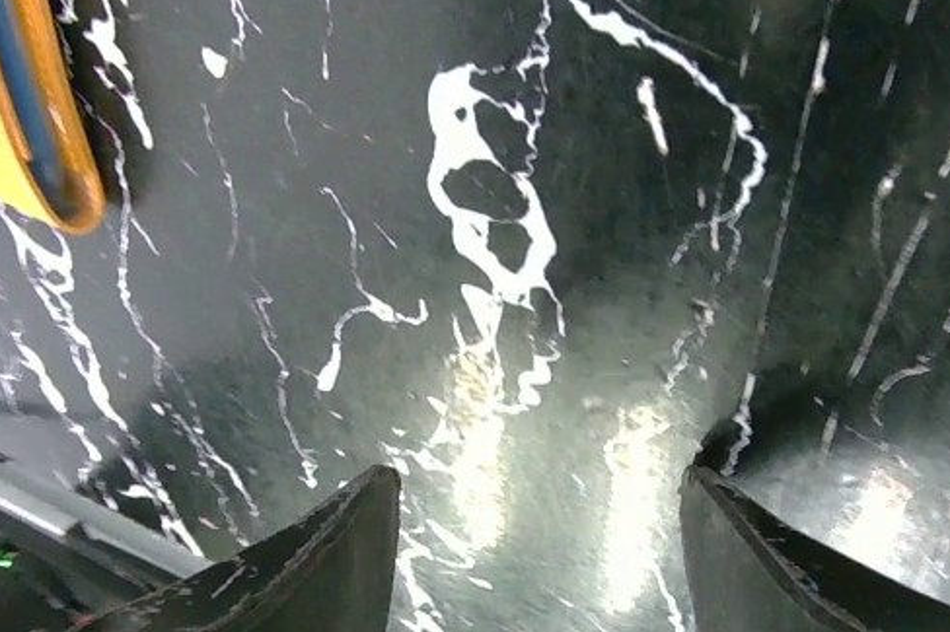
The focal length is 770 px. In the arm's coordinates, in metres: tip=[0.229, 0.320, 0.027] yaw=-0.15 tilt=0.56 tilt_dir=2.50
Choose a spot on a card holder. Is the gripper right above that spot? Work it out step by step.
Card holder: at (0, 121)
Where the gripper would land: (580, 442)
Gap right in the picture ≈ -0.125 m
Gap up in the picture ≈ 0.058 m
Picture right, in the arm's axes = (cos(yaw), sin(yaw)) = (cos(-0.15), sin(-0.15)) = (0.989, -0.149)
Picture up, in the arm's axes = (-sin(yaw), cos(yaw)) = (0.149, 0.989)
Move = gap right × picture right + gap up × picture up = -0.125 × (0.989, -0.149) + 0.058 × (0.149, 0.989) = (-0.115, 0.076) m
New position = tip + move = (0.229, 0.320) + (-0.115, 0.076) = (0.114, 0.396) m
Distance to move = √((-0.115)² + 0.076²) = 0.138 m
Lined up (within 0.02 m)? 0.138 ≥ 0.02, so no
